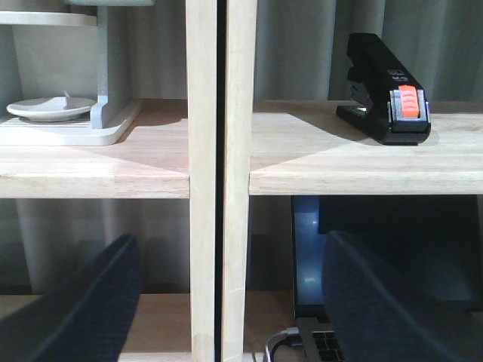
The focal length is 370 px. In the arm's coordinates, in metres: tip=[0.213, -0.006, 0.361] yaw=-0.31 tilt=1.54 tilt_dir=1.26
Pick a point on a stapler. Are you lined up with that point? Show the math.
Stapler: at (389, 90)
Spot straight below the gripper: (229, 337)
Offset right in the image ~ 0.146 m
Offset up in the image ~ 0.233 m
Image right, in the arm's axes = (cos(yaw), sin(yaw)) = (cos(-0.31), sin(-0.31)) = (0.952, -0.305)
Image up, in the arm's axes = (-sin(yaw), cos(yaw)) = (0.305, 0.952)
Move = offset right * image right + offset up * image up = 0.146 * (0.952, -0.305) + 0.233 * (0.305, 0.952) = (0.210, 0.177) m
Goal = tip + move = (0.213, -0.006) + (0.210, 0.177) = (0.423, 0.171) m
Distance to move = sqrt(0.210**2 + 0.177**2) = 0.275 m
Lined up (within 0.02 m)? 0.275 >= 0.02, so no
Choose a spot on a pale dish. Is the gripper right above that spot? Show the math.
Pale dish: at (51, 108)
Spot straight below the gripper: (229, 337)
Offset right in the image ~ -0.169 m
Offset up in the image ~ 0.263 m
Image right, in the arm's axes = (cos(yaw), sin(yaw)) = (cos(-0.31), sin(-0.31)) = (0.952, -0.305)
Image up, in the arm's axes = (-sin(yaw), cos(yaw)) = (0.305, 0.952)
Move = offset right * image right + offset up * image up = -0.169 * (0.952, -0.305) + 0.263 * (0.305, 0.952) = (-0.081, 0.302) m
Goal = tip + move = (0.213, -0.006) + (-0.081, 0.302) = (0.132, 0.296) m
Distance to move = sqrt((-0.081)**2 + 0.302**2) = 0.313 m
Lined up (within 0.02 m)? 0.313 >= 0.02, so no
